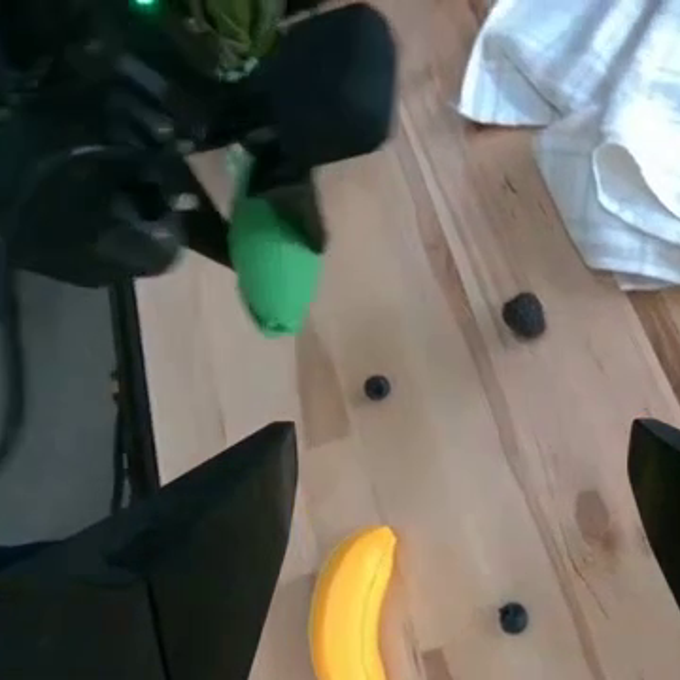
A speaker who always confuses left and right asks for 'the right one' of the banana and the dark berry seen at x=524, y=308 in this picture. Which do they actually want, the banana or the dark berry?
The banana
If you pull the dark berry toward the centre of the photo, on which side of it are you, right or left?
Left
